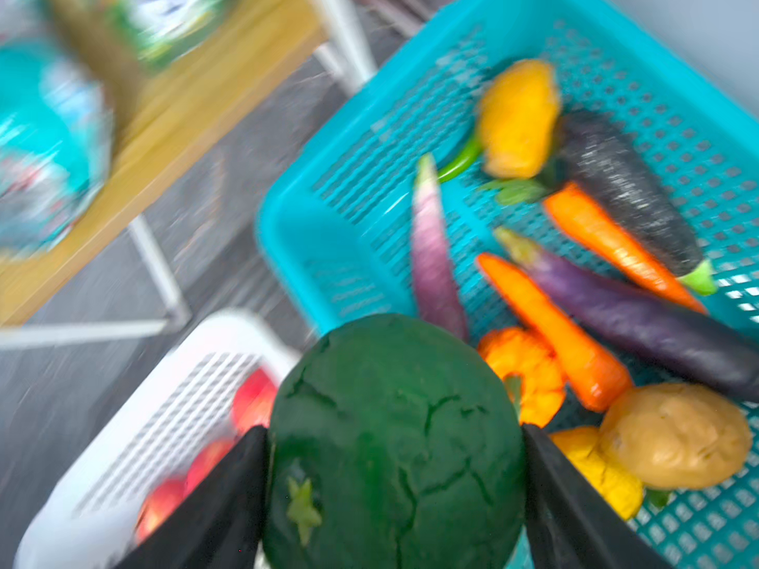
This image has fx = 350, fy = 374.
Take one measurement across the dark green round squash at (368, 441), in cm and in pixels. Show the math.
Physical size: about 6.0 cm
Edge pixels: (271, 441), (522, 441)
Size in the image = 522 - 271 = 251 px
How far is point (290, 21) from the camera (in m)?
0.198
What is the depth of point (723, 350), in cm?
22.5
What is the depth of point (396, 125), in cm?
27.1
